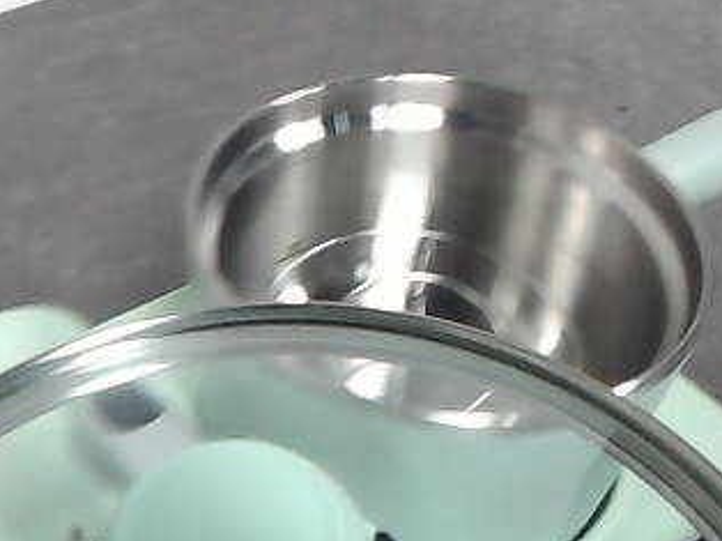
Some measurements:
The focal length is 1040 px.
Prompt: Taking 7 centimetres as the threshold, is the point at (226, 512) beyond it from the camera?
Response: yes

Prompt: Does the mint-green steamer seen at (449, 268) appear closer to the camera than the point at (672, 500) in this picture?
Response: no

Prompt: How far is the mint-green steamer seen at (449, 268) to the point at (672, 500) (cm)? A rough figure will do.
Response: 23 centimetres

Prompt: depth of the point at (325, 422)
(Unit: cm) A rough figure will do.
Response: 29 centimetres

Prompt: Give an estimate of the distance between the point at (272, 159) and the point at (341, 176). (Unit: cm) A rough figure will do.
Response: 3 centimetres

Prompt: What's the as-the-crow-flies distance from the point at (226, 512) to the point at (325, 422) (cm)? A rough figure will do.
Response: 18 centimetres

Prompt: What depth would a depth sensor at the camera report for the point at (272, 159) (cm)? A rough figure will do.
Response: 35 centimetres

